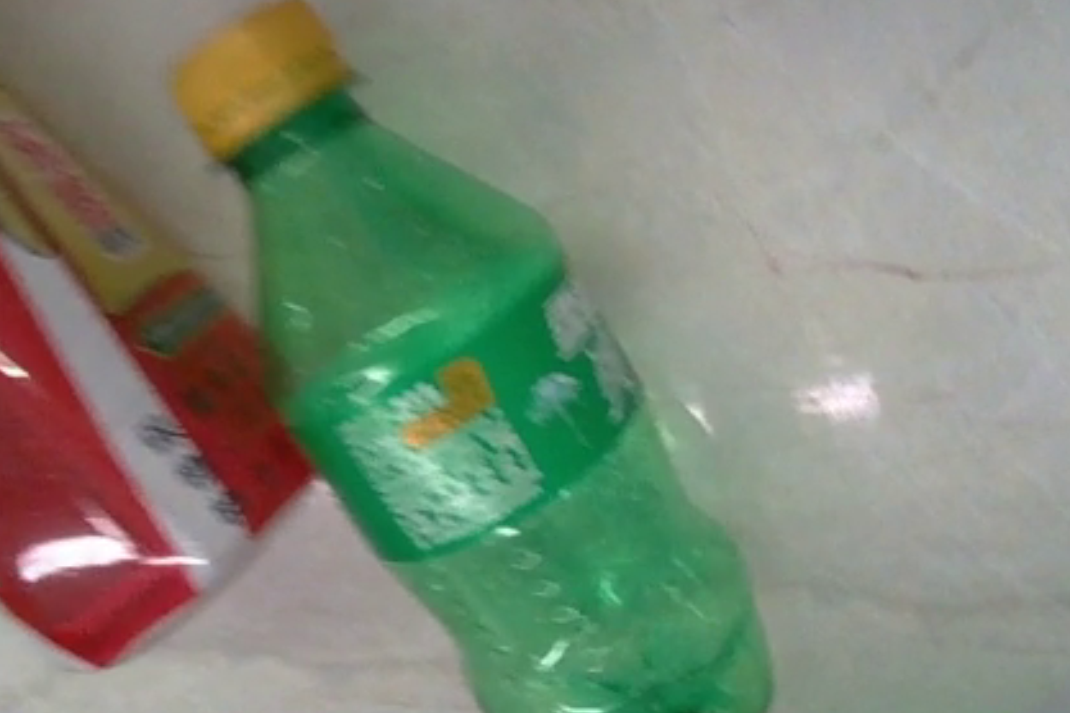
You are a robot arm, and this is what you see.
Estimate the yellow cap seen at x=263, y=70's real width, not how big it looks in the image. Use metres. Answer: 0.018 m
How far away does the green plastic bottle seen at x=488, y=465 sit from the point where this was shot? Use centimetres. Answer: 16.7 cm
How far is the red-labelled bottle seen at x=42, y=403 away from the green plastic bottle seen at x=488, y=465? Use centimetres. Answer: 7.6 cm
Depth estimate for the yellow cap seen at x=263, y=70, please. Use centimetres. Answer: 16.5 cm
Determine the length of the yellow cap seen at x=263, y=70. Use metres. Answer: 0.029 m
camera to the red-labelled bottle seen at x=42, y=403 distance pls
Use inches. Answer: 6.7 in
